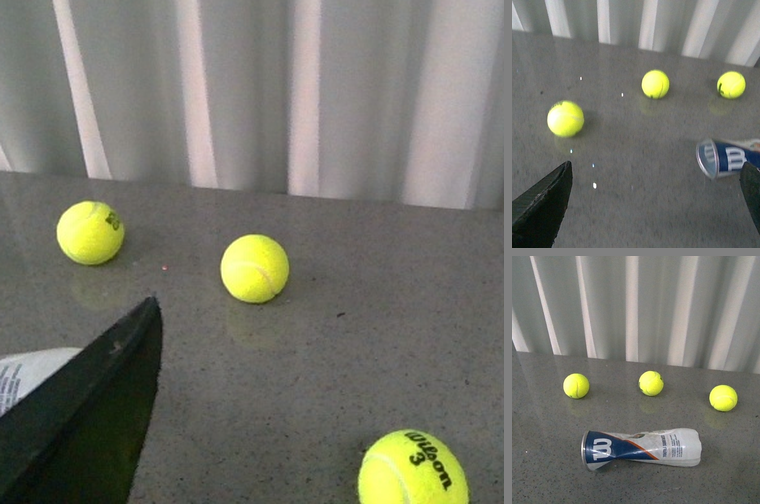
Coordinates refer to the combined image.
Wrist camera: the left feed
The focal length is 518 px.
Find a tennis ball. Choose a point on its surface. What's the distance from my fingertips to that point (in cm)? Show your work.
Where the fingertips would meet: pixel (336, 315), depth ≈ 10.0 cm
Tennis ball: pixel (411, 469), depth ≈ 30.3 cm
Forward = object depth − fingertip depth = 30.3 − 10.0 = 20.3 cm
Right of the fingertips ≈ 6.0 cm
Down from the fingertips ≈ 13.7 cm
Straight-line distance = √(forward² + right² + down²) = √(20.3² + 6.0² + 13.7²) = 25.2 cm
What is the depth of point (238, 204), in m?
0.699
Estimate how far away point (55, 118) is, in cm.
73.8
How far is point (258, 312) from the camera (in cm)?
51.3
